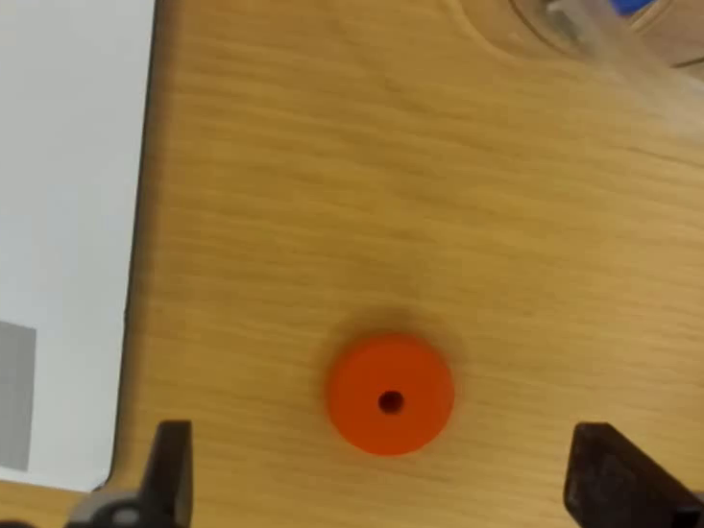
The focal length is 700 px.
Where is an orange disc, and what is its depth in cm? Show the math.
Position in the image: (389, 380)
Edge pixels: (326, 394), (453, 394)
Size in pixels = 453 − 326 = 127 px
Physical size ≈ 3.7 cm
Distance = focal length × physical size ÷ size in pixels = 700 × 3.7 ÷ 127 = 20.4 cm
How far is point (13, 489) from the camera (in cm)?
22.9
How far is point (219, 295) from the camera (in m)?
0.204
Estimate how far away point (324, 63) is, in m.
0.182
